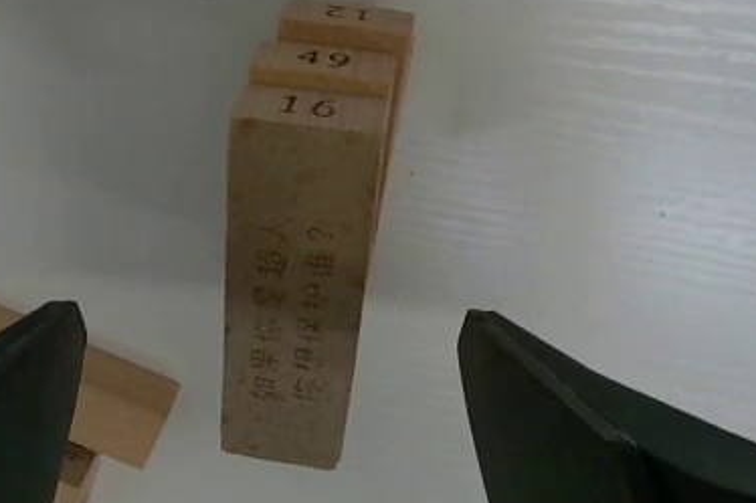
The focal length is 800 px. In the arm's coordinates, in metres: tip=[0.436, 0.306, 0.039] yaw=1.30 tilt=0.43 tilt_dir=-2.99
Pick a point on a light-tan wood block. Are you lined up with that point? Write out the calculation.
Light-tan wood block: at (124, 400)
Spot straight below the gripper: (266, 318)
Offset right in the picture ≈ -0.048 m
Offset up in the picture ≈ -0.061 m
Picture right, in the arm's axes = (cos(yaw), sin(yaw)) = (cos(1.30), sin(1.30)) = (0.267, 0.964)
Picture up, in the arm's axes = (-sin(yaw), cos(yaw)) = (-0.964, 0.267)
Move = offset right * picture right + offset up * picture up = -0.048 * (0.267, 0.964) + (-0.061) * (-0.964, 0.267) = (0.046, -0.063) m
Goal = tip + move = (0.436, 0.306) + (0.046, -0.063) = (0.482, 0.243) m
Length of the move = sqrt(0.046^2 + (-0.063)^2) = 0.078 m
Lined up (within 0.02 m)? 0.078 >= 0.02, so no
